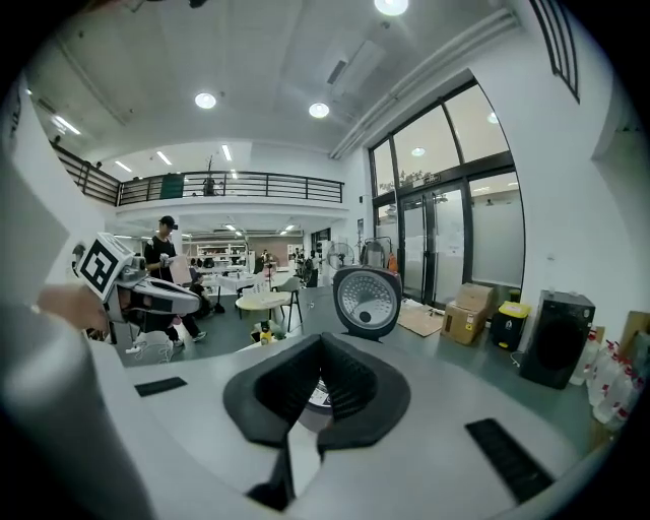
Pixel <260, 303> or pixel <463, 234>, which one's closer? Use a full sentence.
In this photo, of pixel <463, 234> and pixel <260, 303>, the one closer to the camera is pixel <260, 303>.
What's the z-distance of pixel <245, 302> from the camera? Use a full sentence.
The camera depth at pixel <245, 302> is 148 centimeters.
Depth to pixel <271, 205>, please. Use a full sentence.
The z-distance from the camera to pixel <271, 205> is 418 centimeters.
